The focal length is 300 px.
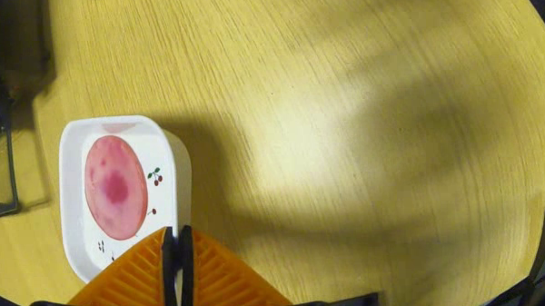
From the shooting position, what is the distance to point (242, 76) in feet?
0.598

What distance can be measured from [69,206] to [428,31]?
0.942ft

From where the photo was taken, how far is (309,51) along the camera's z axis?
0.551 ft

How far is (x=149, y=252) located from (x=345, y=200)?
0.357 feet

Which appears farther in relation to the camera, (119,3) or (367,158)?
(119,3)

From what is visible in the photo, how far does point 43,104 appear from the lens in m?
0.254

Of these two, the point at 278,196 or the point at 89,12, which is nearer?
the point at 278,196

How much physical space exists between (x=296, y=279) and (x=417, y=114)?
0.132 metres

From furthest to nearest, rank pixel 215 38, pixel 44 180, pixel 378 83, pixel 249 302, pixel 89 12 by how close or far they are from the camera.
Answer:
pixel 44 180
pixel 89 12
pixel 215 38
pixel 378 83
pixel 249 302

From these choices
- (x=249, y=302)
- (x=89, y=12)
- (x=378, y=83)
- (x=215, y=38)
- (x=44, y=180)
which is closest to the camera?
(x=249, y=302)

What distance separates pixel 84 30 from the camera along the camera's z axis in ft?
0.748

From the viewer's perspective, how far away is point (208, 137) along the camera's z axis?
19.2cm

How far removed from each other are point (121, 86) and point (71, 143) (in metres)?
0.069

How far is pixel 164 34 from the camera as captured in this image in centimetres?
19.8

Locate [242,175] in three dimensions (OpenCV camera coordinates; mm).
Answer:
(-18, 16, 186)

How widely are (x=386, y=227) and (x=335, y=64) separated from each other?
110 mm

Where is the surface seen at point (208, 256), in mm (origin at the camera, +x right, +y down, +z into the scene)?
(-25, 52, 120)

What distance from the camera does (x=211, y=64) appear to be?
0.617 ft

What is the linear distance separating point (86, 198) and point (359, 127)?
198mm

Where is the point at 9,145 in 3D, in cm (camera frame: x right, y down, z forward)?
(-27.7, 0.1, 22.8)

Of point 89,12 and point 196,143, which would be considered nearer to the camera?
point 196,143

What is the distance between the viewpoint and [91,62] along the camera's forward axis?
22.6 cm

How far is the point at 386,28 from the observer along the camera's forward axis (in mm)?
152
